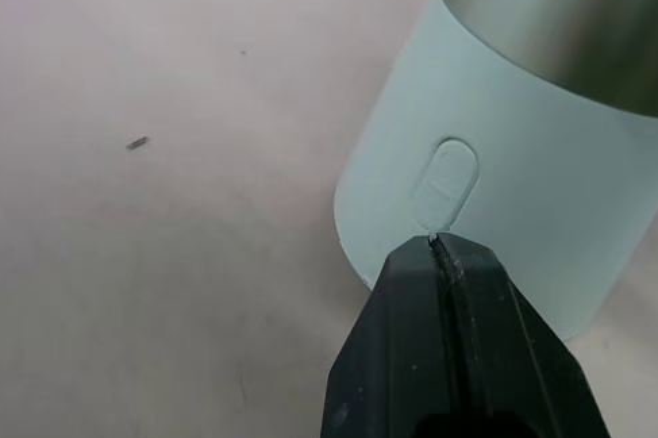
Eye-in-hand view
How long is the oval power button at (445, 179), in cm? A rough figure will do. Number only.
2
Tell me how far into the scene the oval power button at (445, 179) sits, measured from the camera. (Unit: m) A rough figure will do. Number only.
0.10
